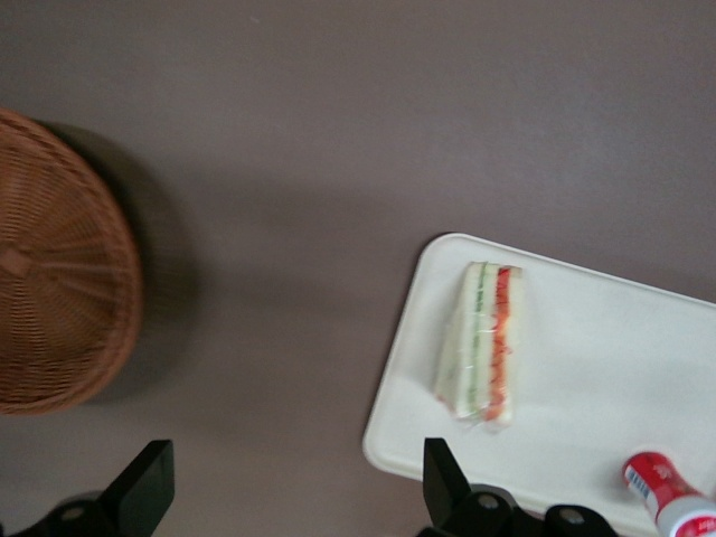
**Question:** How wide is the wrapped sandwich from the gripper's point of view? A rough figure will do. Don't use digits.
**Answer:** sixty-five millimetres

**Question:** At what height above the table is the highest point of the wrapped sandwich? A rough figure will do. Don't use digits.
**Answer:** sixty-two millimetres

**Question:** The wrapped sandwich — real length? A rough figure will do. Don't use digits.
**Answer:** one hundred forty-one millimetres

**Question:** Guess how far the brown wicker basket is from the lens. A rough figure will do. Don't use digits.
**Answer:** four hundred twenty-five millimetres

